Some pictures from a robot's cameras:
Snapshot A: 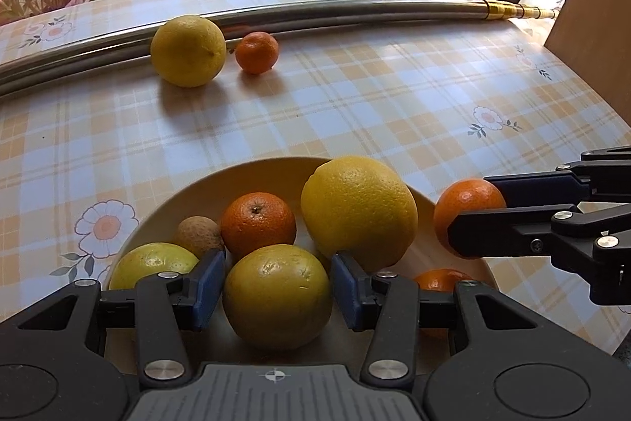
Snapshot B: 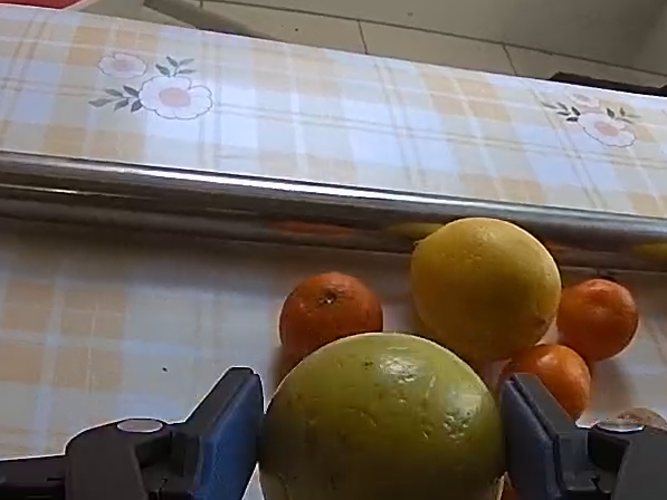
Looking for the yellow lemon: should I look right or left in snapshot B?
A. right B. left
A
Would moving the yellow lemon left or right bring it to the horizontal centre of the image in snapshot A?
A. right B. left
A
